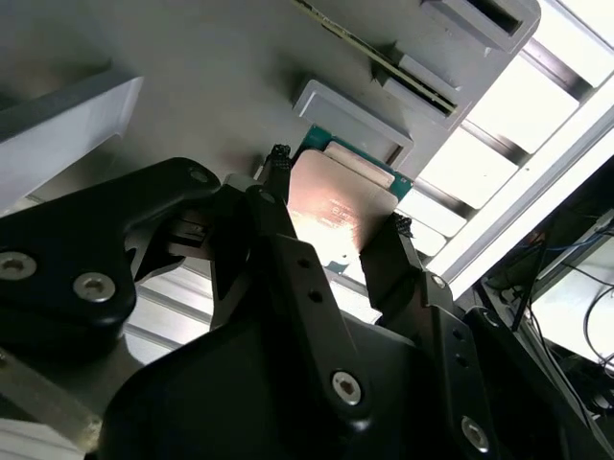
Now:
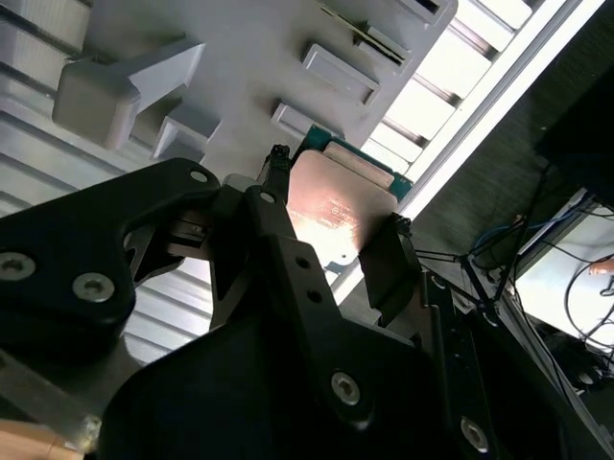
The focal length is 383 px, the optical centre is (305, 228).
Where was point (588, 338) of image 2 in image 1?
[608, 363]
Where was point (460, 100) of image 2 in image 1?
[527, 155]
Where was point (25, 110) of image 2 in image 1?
out of view
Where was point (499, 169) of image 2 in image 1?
hidden
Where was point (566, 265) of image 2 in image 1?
[587, 288]
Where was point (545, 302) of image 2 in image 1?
[562, 326]
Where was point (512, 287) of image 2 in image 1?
[528, 310]
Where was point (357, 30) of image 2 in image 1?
[380, 59]
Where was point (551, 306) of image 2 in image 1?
[568, 330]
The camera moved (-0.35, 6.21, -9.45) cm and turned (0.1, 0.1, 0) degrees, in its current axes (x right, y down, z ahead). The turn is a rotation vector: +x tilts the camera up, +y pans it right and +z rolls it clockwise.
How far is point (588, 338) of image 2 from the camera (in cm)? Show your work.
Same point in image 1: (608, 363)
Lens distortion: small
Corrected for the turn = (608, 363) rotated by (-0.1, -0.1, 0) degrees = (607, 364)
Disparity in y = 364 - 338 = 26 px
Pixels from centre = 364 - 228 = 136 px
Depth = (focal length * move down - pixels from centre * move ahead) / disparity = (383 * 6.21 - 136 * (-9.45)) / 26 = (2378.43 - (-1285.2)) / 26 = 3663.63 / 26 = 140.9 cm
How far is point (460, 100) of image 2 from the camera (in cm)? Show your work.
Same point in image 1: (527, 155)
Lens distortion: small
Corrected for the turn = (527, 155) rotated by (-0.1, -0.1, 0) degrees = (526, 156)
Disparity in x = 526 - 460 = 66 px
Pixels from centre = 526 - 305 = 221 px
Depth = (focal length * move right - pixels from centre * move ahead) / disparity = (383 * (-0.35) - 221 * (-9.45)) / 66 = (-134.05 - (-2088.45)) / 66 = 1954.4 / 66 = 29.6 cm
